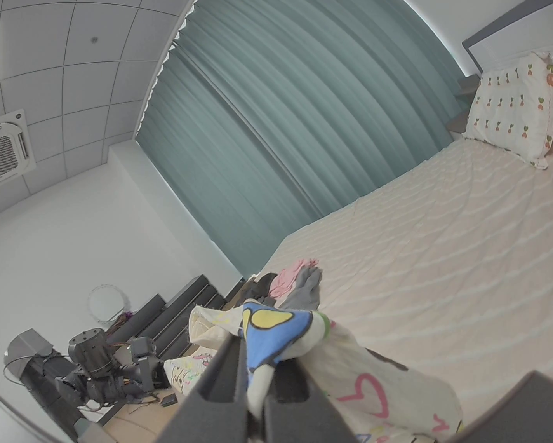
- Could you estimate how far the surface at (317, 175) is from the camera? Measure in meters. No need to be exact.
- Approx. 1.82 m.
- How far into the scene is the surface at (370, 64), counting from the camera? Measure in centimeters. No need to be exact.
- Approx. 121 cm.
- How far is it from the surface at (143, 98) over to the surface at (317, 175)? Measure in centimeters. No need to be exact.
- Approx. 249 cm.
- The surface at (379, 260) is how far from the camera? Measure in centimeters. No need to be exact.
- Approx. 72 cm.
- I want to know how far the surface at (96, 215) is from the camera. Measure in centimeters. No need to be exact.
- Approx. 214 cm.
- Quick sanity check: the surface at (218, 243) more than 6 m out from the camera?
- No.
